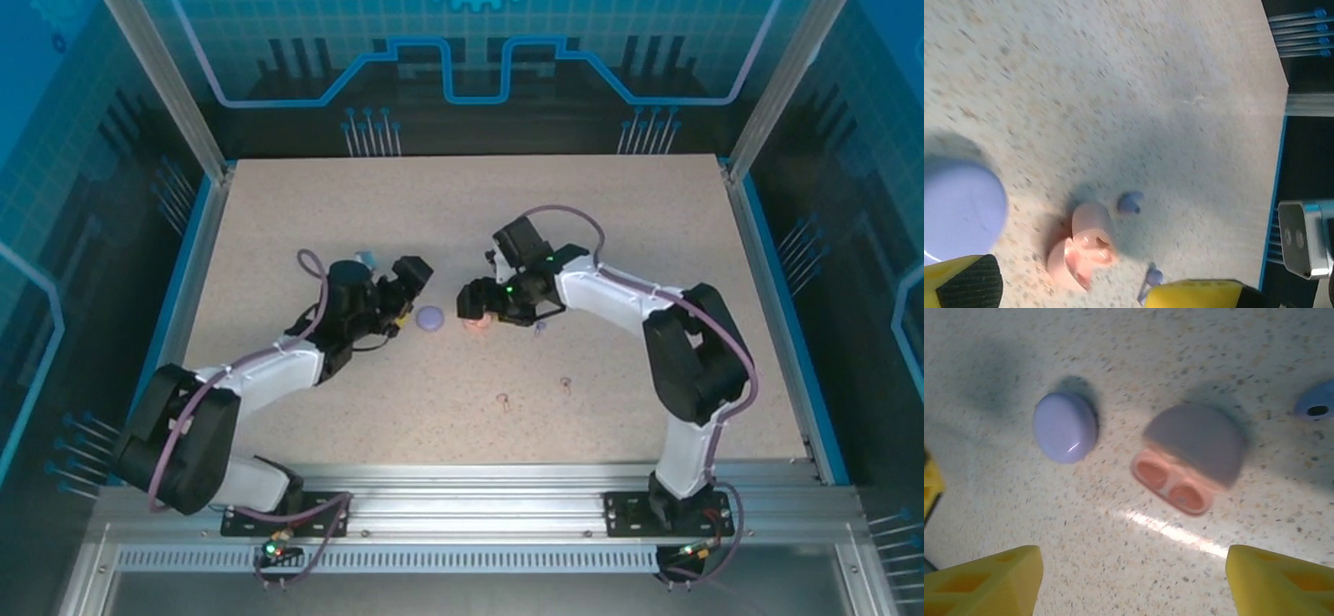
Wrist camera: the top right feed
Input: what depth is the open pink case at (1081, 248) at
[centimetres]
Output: 22.3
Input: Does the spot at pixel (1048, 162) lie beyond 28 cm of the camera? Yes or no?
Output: no
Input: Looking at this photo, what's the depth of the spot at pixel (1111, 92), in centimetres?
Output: 26.3
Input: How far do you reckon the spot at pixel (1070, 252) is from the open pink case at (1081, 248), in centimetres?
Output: 0.7
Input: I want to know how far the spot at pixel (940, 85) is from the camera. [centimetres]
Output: 16.5
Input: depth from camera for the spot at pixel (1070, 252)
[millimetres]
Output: 220
